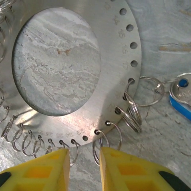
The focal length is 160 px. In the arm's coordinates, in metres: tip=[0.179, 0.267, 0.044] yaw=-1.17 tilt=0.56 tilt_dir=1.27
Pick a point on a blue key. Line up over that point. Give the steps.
Blue key: at (189, 93)
Where the gripper would land: (100, 139)
Offset right in the picture ≈ 0.056 m
Offset up in the picture ≈ 0.036 m
Picture right, in the arm's axes = (cos(yaw), sin(yaw)) = (cos(-1.17), sin(-1.17)) = (0.390, -0.921)
Picture up, in the arm's axes = (-sin(yaw), cos(yaw)) = (0.921, 0.390)
Move = offset right × picture right + offset up × picture up = 0.056 × (0.390, -0.921) + 0.036 × (0.921, 0.390) = (0.055, -0.038) m
New position = tip + move = (0.179, 0.267) + (0.055, -0.038) = (0.234, 0.229) m
Distance to move = √(0.055² + (-0.038)²) = 0.067 m
Lined up before moving (within 0.02 m)? 0.067 ≥ 0.02, so no
